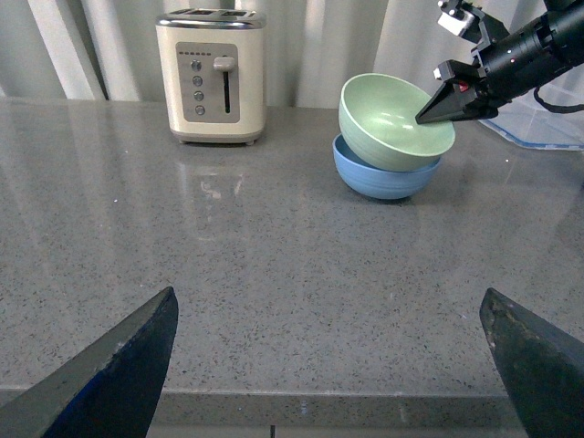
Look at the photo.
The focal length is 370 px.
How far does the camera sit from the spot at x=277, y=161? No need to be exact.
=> 545 millimeters
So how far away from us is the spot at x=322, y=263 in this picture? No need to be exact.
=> 346 millimeters
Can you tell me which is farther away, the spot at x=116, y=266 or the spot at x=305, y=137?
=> The spot at x=305, y=137
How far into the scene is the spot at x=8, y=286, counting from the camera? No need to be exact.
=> 304 millimeters
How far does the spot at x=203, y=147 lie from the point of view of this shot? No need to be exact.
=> 583 millimeters
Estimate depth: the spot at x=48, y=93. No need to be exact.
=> 800 millimeters
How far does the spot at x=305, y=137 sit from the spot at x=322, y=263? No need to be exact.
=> 349 millimeters
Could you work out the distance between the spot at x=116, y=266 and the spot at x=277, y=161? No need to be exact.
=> 288 millimeters
